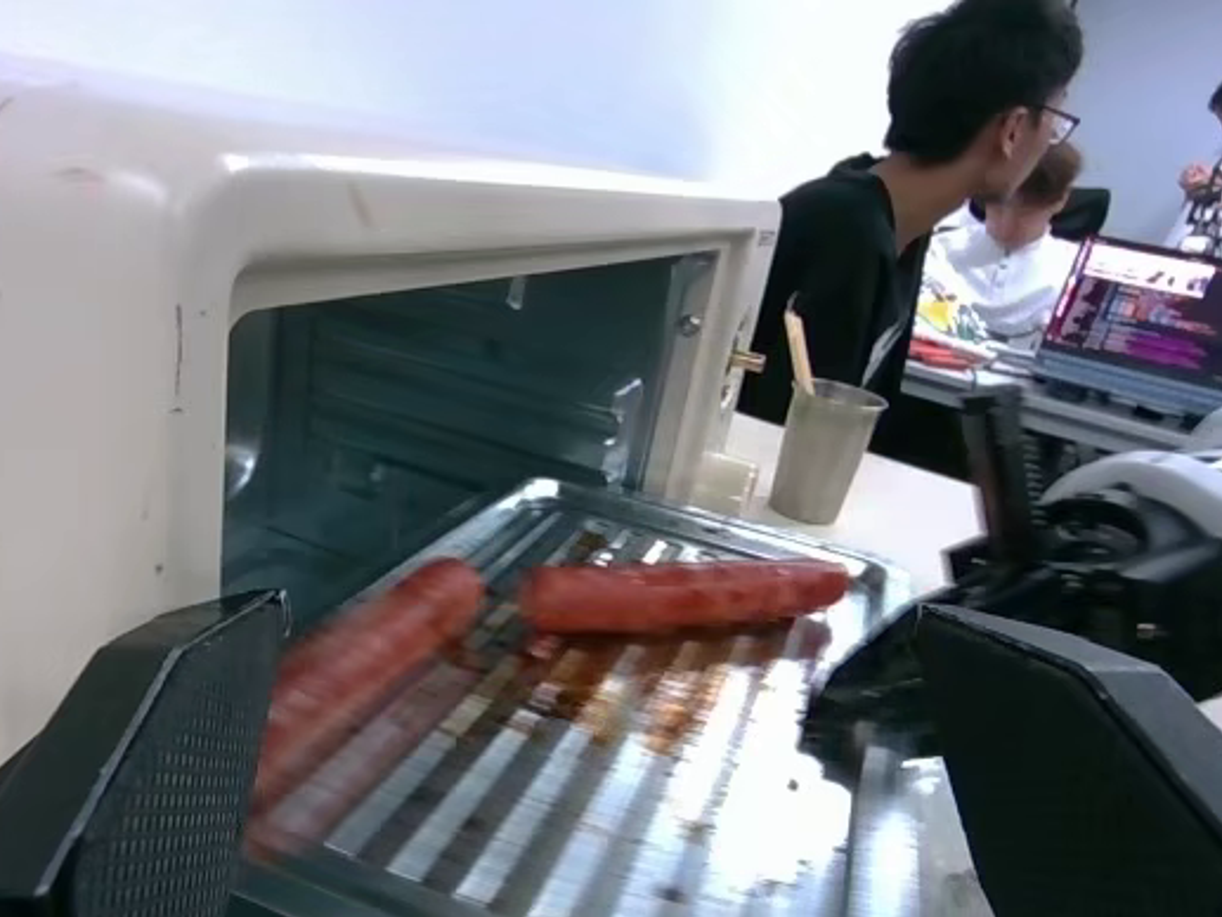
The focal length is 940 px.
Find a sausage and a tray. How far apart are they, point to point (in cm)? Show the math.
Sausage: pixel (738, 592), depth ≈ 30.6 cm
Tray: pixel (587, 833), depth ≈ 21.2 cm
Offset in the image plane ≈ 7.6 cm
Depth offset = 30.6 - 21.2 = 9.4 cm
Straight-line distance = sqrt(offset in the image plane^2 + depth offset^2) = sqrt(7.6^2 + 9.4^2) = 12.1 cm
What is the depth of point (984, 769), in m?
0.087
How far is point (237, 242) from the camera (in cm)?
10.8
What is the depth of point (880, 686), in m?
0.255
